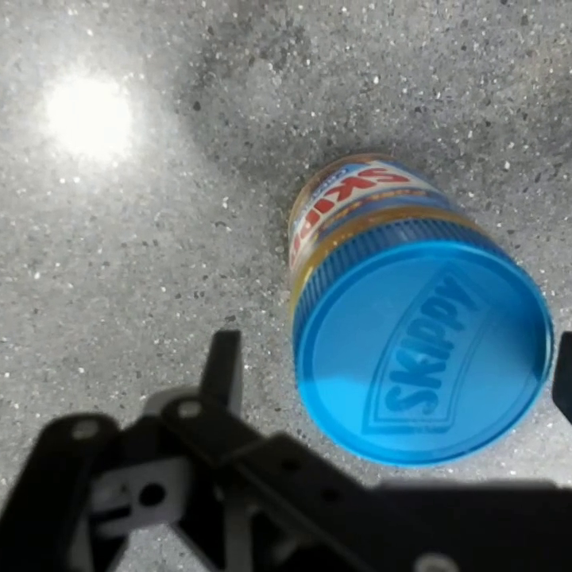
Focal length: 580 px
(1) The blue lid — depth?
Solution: Roughly 15.5 cm.
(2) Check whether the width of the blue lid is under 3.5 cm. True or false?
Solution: False.
